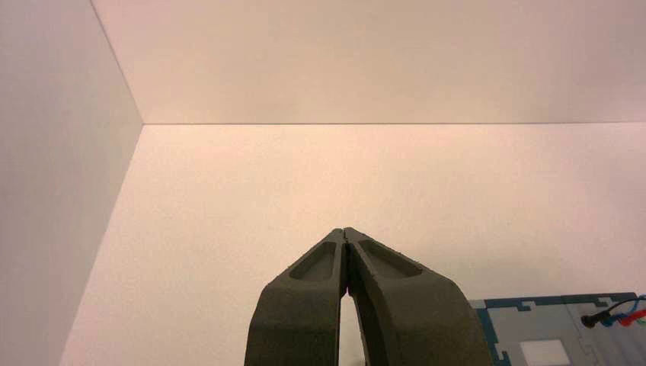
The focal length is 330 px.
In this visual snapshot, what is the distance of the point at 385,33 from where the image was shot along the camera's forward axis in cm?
52.1

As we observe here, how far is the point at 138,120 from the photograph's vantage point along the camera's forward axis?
601mm

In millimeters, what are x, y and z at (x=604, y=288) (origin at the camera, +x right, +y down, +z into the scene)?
(423, 155, 491)

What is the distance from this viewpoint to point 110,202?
0.503 metres

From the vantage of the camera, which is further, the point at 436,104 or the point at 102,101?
the point at 436,104

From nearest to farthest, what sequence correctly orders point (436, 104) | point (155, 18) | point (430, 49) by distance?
point (155, 18) < point (430, 49) < point (436, 104)

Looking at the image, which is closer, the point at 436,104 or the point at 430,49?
the point at 430,49

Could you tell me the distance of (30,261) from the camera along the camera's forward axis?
14.17 inches

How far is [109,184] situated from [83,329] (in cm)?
20.7

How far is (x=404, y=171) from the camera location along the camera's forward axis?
1.963 ft

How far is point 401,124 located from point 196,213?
1.394 ft

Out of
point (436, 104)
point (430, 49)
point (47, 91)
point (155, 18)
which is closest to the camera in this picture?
point (47, 91)

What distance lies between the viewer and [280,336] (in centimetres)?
6.9

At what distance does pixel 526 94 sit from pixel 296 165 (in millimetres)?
468

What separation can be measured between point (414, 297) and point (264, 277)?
413mm

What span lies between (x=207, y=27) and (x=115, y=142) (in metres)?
0.235

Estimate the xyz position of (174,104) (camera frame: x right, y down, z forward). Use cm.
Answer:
(-26.6, -14.7, 59.2)

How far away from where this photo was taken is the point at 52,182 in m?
0.393

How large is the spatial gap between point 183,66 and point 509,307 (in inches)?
22.89

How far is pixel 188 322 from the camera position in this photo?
42.5 cm

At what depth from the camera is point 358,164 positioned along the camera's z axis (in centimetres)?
60.1

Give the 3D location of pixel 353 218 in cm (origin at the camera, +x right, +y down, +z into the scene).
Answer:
(5.1, 5.3, 53.5)

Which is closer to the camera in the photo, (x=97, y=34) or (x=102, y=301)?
(x=102, y=301)
